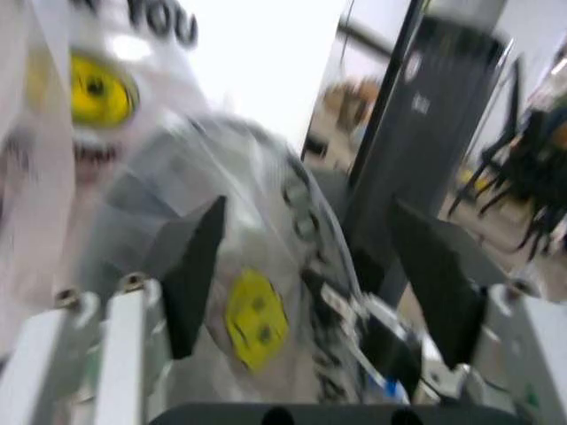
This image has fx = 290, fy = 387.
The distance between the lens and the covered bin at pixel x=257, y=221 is 11in.
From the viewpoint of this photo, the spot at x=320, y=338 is 11in away.
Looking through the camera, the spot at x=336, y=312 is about 11in away.
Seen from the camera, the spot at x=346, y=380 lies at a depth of 10in.
